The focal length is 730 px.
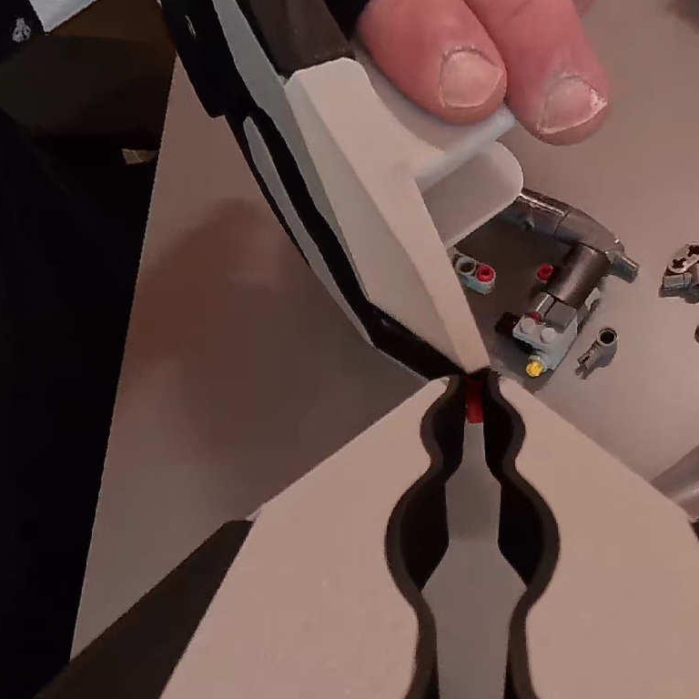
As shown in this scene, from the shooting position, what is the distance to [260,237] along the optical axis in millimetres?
313

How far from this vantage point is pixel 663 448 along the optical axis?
0.732ft

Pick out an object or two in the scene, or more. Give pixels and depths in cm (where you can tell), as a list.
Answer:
- small grey sub-assembly (557, 314): 24.0 cm
- red pin (474, 407)

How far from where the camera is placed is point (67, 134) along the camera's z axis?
0.595 metres

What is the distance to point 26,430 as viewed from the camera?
0.343m

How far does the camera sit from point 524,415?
0.369 ft

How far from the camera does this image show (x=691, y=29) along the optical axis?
30.3cm
